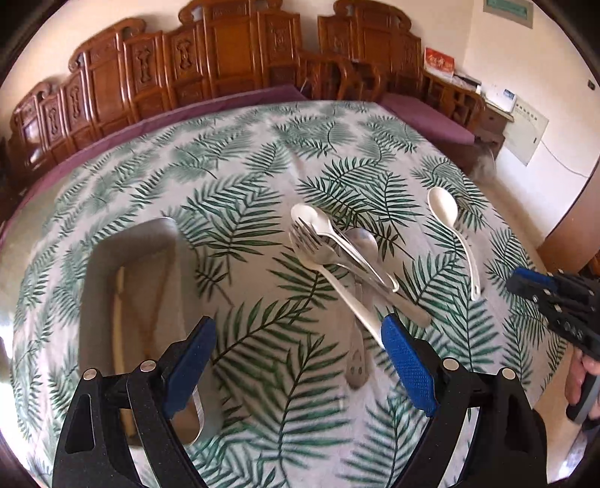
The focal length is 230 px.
What distance is the spot at (172,180) from the camera at in cm? Answer in JSON. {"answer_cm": 32.7}
camera to the spot at (483,167) distance pls
(in cm) Answer in JSON. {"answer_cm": 115.8}
What is the Euclidean distance between the spot at (155,95) and the spot at (230,83) in cm? Answer in JSON. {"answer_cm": 40.3}
The spot at (155,95) is how far from the camera in cm? Answer in JSON. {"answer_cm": 78.8}
Distance of the spot at (230,83) from camera < 200 cm? Answer in JSON. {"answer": true}
Tell me the distance between the camera and the spot at (220,304). (in cm) Answer in JSON. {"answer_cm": 21.3}
Let me know the depth of the spot at (431,78). (in cm) Answer in JSON. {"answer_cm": 93.4}
